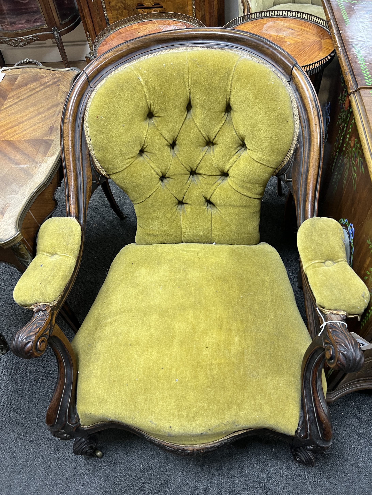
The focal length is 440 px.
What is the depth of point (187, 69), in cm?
99.0
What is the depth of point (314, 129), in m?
0.993
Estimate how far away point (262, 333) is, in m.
0.975
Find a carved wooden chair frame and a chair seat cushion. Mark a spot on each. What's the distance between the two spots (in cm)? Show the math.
Carved wooden chair frame: pixel (306, 209), depth ~ 100.7 cm
Chair seat cushion: pixel (193, 344), depth ~ 96.5 cm
Difference across the image ~ 40.1 cm
Depth difference = 100.7 - 96.5 = 4.2 cm
Distance = sqrt(difference across the image**2 + depth difference**2) = sqrt(40.1**2 + 4.2**2) = 40.3 cm
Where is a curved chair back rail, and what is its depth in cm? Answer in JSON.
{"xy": [194, 38], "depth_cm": 100.9}
